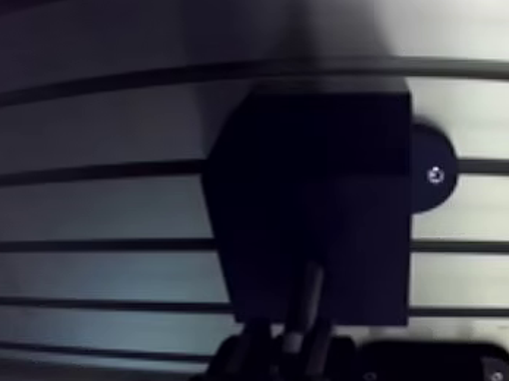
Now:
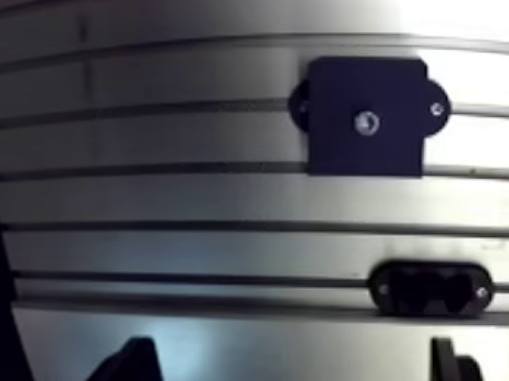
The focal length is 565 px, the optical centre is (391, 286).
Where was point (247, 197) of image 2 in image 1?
[182, 276]
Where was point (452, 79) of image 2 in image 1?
[461, 128]
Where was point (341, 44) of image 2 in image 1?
[281, 76]
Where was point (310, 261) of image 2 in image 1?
hidden
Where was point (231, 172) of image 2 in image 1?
[156, 249]
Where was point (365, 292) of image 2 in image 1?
hidden
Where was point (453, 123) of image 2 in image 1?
[464, 187]
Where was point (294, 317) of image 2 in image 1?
out of view
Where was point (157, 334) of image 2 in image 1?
out of view
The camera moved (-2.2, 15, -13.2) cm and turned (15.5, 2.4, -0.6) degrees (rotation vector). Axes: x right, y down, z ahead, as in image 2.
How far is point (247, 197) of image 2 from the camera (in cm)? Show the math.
Match in image 1: (182, 276)
Lens distortion: too large to triangulate
Depth ≈ 43.8 cm
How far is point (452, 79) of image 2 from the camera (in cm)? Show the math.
Match in image 1: (461, 128)
Lens distortion: too large to triangulate
Depth ≈ 39.8 cm
